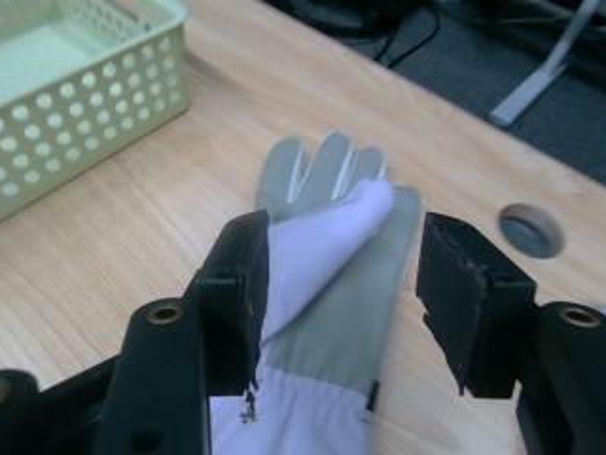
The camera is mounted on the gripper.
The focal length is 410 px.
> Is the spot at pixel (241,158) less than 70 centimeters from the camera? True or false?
true
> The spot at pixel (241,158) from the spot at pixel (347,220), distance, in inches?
5.0 inches
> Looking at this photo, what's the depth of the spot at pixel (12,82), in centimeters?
35.5 centimeters
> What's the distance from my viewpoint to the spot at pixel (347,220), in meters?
0.235 meters
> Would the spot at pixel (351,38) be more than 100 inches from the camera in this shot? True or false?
false
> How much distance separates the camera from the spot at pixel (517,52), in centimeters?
154.5 centimeters
